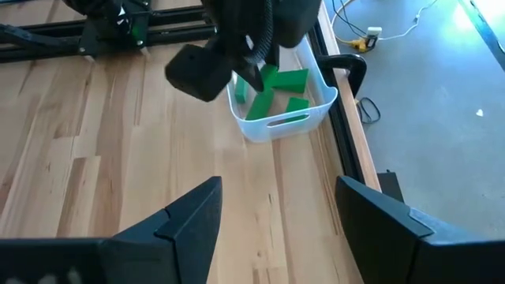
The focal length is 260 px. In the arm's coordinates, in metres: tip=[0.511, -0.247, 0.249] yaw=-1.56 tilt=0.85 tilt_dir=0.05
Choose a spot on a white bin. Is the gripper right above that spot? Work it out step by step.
White bin: pixel (265, 129)
Going straight down, the gripper lands at: (274, 248)
Error right in the picture ≈ -0.009 m
Error up in the picture ≈ 0.151 m
Picture right, in the arm's axes = (cos(yaw), sin(yaw)) = (cos(-1.56), sin(-1.56)) = (0.011, -1.000)
Picture up, in the arm's axes = (-sin(yaw), cos(yaw)) = (1.000, 0.011)
Move = error right × picture right + error up × picture up = -0.009 × (0.011, -1.000) + 0.151 × (1.000, 0.011) = (0.151, 0.011) m
Goal = tip + move = (0.511, -0.247) + (0.151, 0.011) = (0.662, -0.236) m
Length of the move = √(0.151² + 0.011²) = 0.151 m
Lined up (within 0.02 m)? 0.151 ≥ 0.02, so no
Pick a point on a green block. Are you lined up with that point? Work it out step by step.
Green block: pixel (289, 81)
Going straight down, the gripper lands at: (274, 248)
Error right in the picture ≈ 0.032 m
Error up in the picture ≈ 0.251 m
Picture right, in the arm's axes = (cos(yaw), sin(yaw)) = (cos(-1.56), sin(-1.56)) = (0.011, -1.000)
Picture up, in the arm's axes = (-sin(yaw), cos(yaw)) = (1.000, 0.011)
Move = error right × picture right + error up × picture up = 0.032 × (0.011, -1.000) + 0.251 × (1.000, 0.011) = (0.251, -0.029) m
Goal = tip + move = (0.511, -0.247) + (0.251, -0.029) = (0.762, -0.276) m
Length of the move = √(0.251² + (-0.029)²) = 0.253 m
Lined up (within 0.02 m)? 0.253 ≥ 0.02, so no
